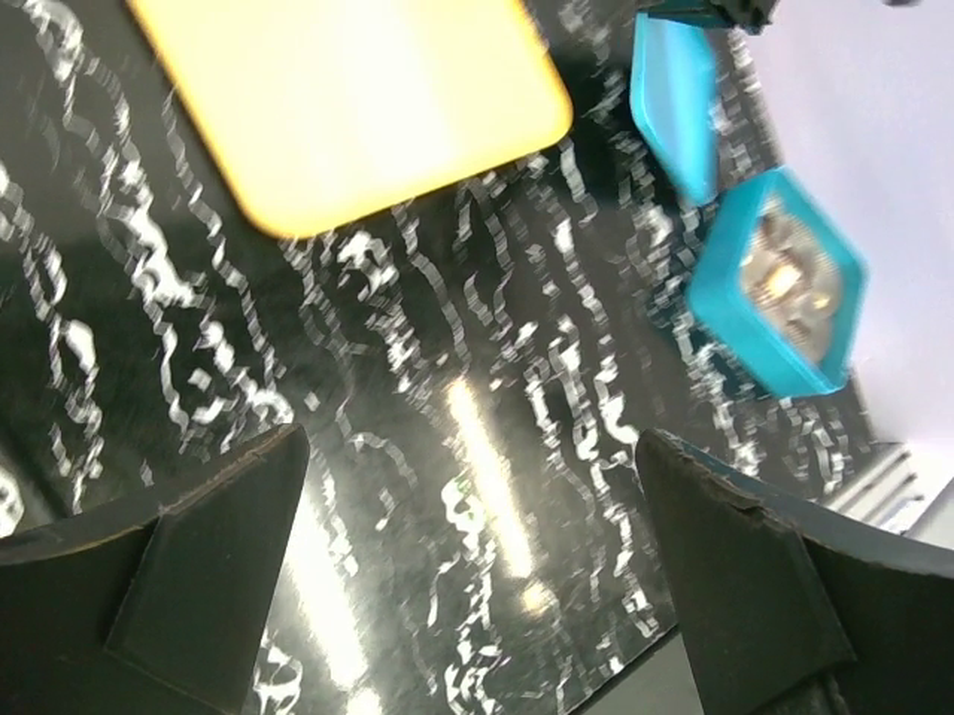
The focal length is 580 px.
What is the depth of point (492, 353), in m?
0.460
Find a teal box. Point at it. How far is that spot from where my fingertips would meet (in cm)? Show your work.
Where the fingertips would meet: at (471, 438), depth ≈ 14.9 cm
Teal box: at (717, 298), depth ≈ 55.1 cm
Ahead = object depth - fingertip depth = 55.1 - 14.9 = 40.2 cm
Right of the fingertips ≈ 22.9 cm
Down from the fingertips ≈ -8.1 cm
Total distance = √(ahead² + right² + down²) = √(40.2² + 22.9² + (-8.1)²) = 47.0 cm
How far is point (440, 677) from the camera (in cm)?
39.8
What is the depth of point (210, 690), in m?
0.098
